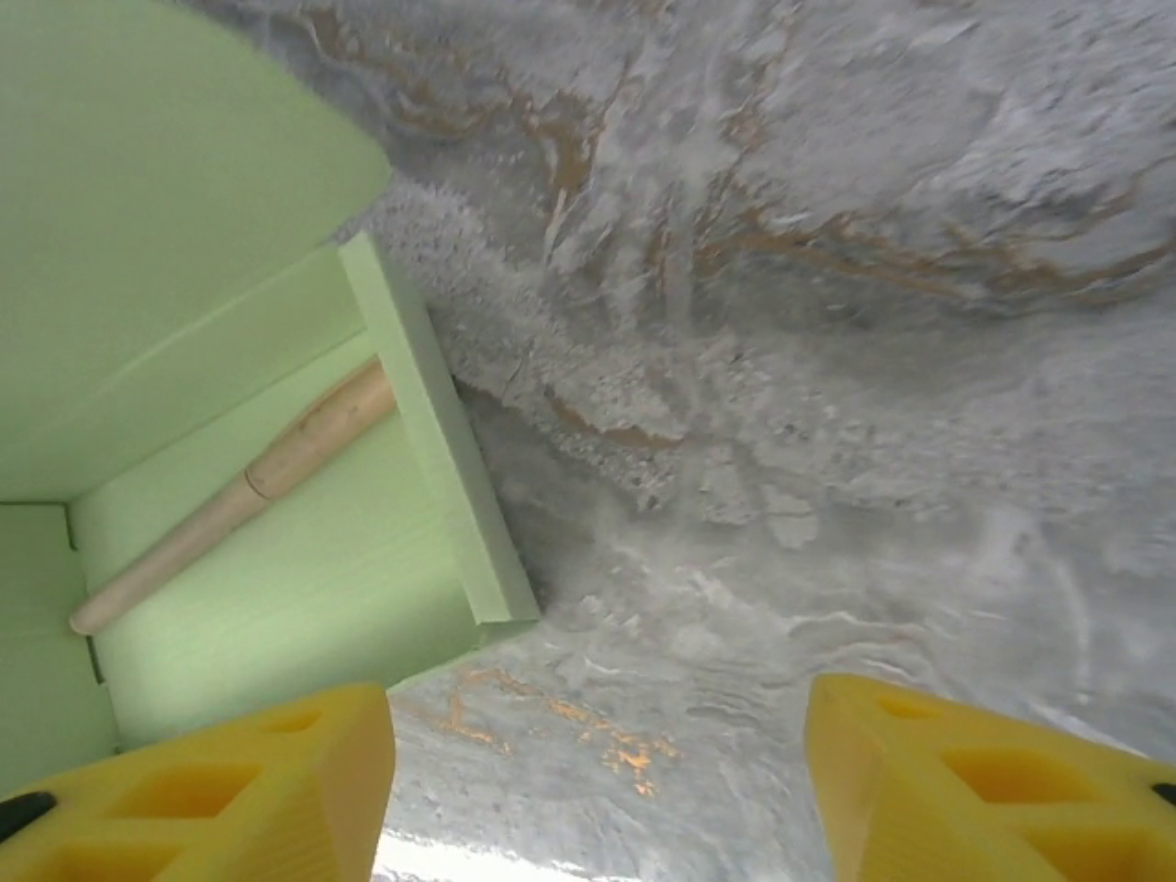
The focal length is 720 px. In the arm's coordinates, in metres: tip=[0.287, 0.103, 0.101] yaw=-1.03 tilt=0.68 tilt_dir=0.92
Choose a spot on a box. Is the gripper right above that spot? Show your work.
Box: pixel (276, 587)
Going straight down, the gripper lands at: (702, 644)
Gap right in the picture ≈ -0.126 m
Gap up in the picture ≈ 0.015 m
Picture right, in the arm's axes = (cos(yaw), sin(yaw)) = (cos(-1.03), sin(-1.03)) = (0.515, -0.857)
Picture up, in the arm's axes = (-sin(yaw), cos(yaw)) = (0.857, 0.515)
Move = gap right · picture right + gap up · picture up = -0.126 · (0.515, -0.857) + 0.015 · (0.857, 0.515) = (-0.052, 0.116) m
New position = tip + move = (0.287, 0.103) + (-0.052, 0.116) = (0.235, 0.219) m
Distance to move = √((-0.052)² + 0.116²) = 0.127 m
Lined up (within 0.02 m)? 0.127 ≥ 0.02, so no
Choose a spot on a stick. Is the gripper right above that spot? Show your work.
Stick: pixel (239, 495)
Going straight down, the gripper lands at: (702, 644)
Gap right in the picture ≈ -0.132 m
Gap up in the picture ≈ 0.042 m
Picture right, in the arm's axes = (cos(yaw), sin(yaw)) = (cos(-1.03), sin(-1.03)) = (0.515, -0.857)
Picture up, in the arm's axes = (-sin(yaw), cos(yaw)) = (0.857, 0.515)
Move = gap right · picture right + gap up · picture up = -0.132 · (0.515, -0.857) + 0.042 · (0.857, 0.515) = (-0.032, 0.135) m
New position = tip + move = (0.287, 0.103) + (-0.032, 0.135) = (0.255, 0.238) m
Distance to move = √((-0.032)² + 0.135²) = 0.139 m
Lined up (within 0.02 m)? 0.139 ≥ 0.02, so no
